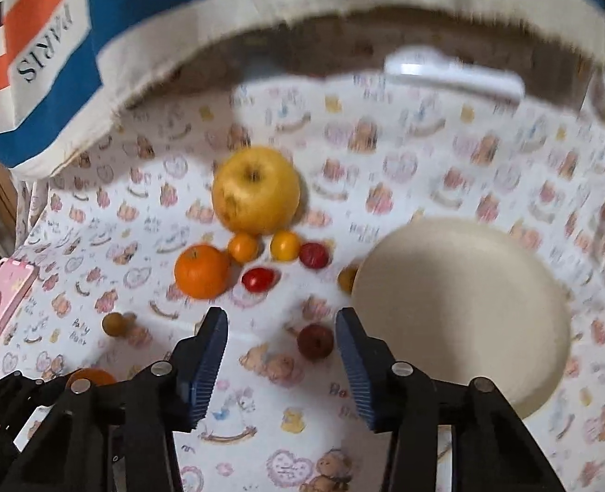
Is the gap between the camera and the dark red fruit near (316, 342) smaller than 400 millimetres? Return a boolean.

True

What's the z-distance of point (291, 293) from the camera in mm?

243 millimetres

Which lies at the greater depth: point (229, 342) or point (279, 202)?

Point (279, 202)

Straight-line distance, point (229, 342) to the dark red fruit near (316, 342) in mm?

72 millimetres

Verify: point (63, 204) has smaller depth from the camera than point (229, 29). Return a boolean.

False

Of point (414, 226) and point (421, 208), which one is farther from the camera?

Point (421, 208)

